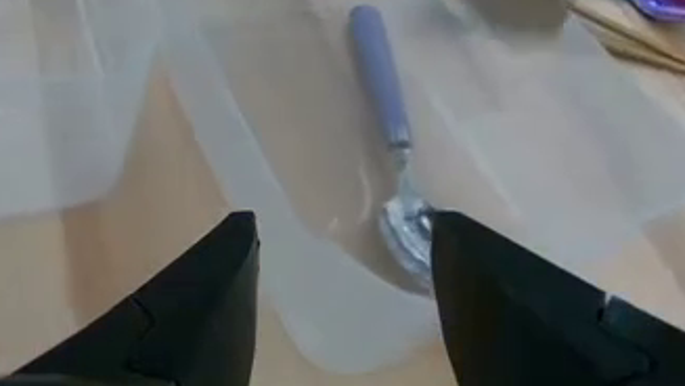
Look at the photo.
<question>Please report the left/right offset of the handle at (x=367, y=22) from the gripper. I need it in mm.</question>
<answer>right: 28</answer>
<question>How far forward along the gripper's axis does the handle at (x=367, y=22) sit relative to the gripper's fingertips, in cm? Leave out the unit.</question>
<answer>25.8</answer>
